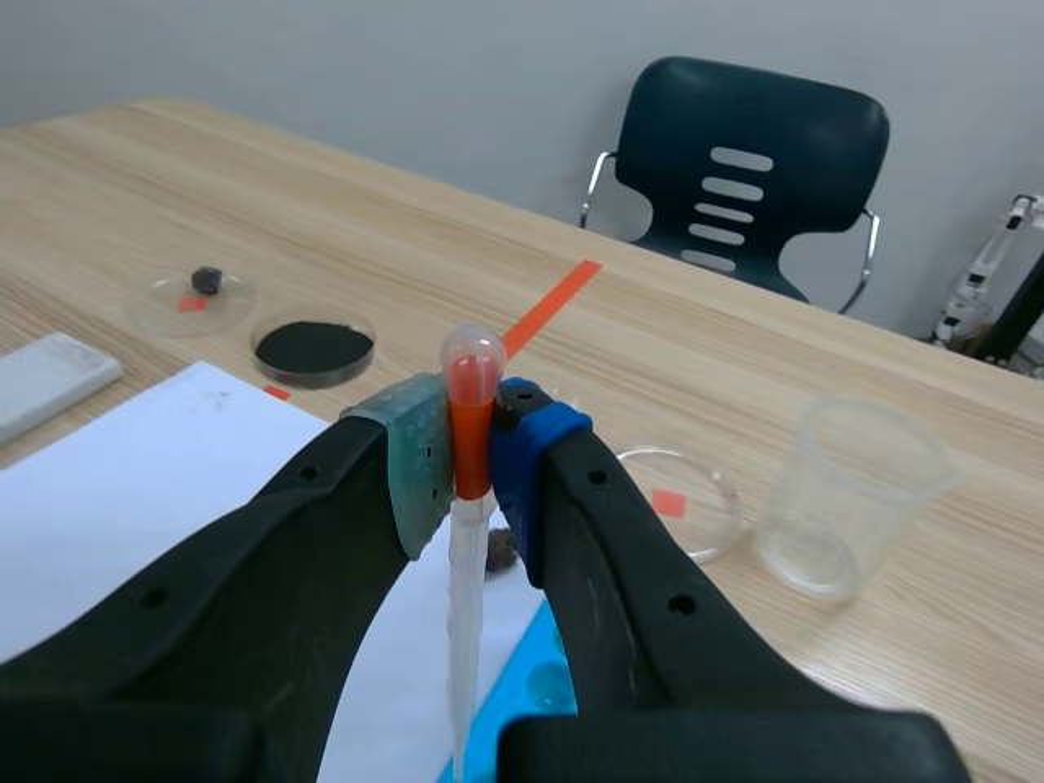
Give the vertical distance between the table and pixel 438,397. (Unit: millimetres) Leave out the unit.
230
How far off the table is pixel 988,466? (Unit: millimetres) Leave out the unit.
0
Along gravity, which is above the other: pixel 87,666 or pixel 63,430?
pixel 87,666
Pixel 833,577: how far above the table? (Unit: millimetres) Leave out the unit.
26
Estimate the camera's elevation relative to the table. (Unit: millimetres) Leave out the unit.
304
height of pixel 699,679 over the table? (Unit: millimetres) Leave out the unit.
250
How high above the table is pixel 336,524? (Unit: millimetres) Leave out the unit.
233
